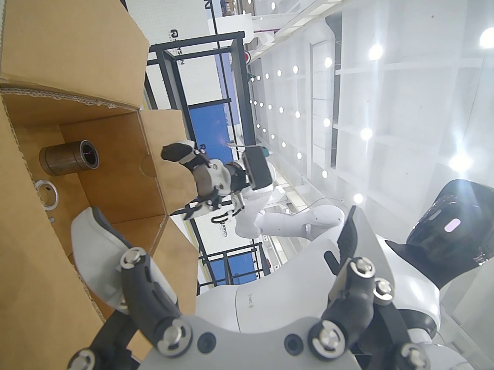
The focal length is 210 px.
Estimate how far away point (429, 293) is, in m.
0.411
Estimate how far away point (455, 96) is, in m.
3.326
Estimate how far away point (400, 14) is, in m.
3.663
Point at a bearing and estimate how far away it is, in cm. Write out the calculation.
Pixel: (68, 158)
Opposite edges: (65, 142), (71, 173)
Size in pixels = √((71 - 65)² + (173 - 142)²) = 32 px
Actual size ≈ 5.0 cm
Depth = focal length × actual size / size in pixels = 210 × 5.0 / 32 = 32.8 cm
